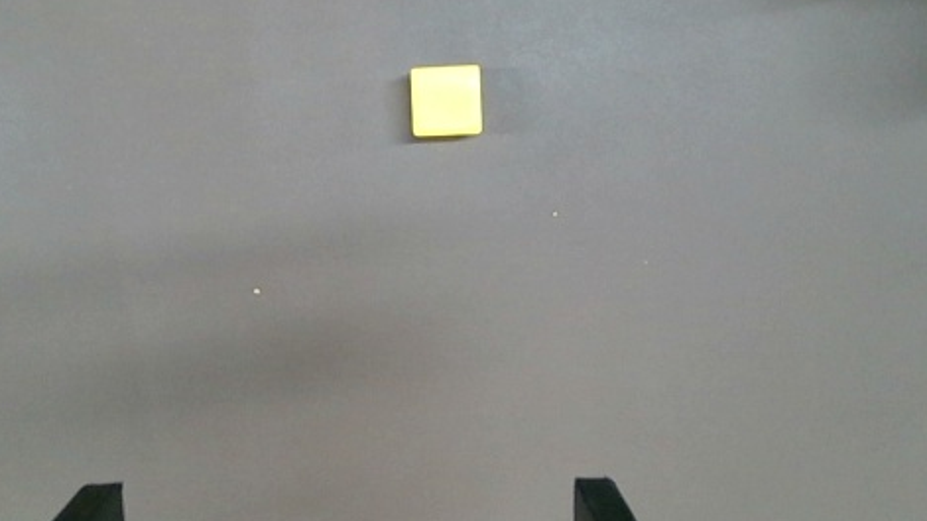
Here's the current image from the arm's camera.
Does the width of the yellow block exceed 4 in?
No
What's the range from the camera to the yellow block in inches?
21.7 in
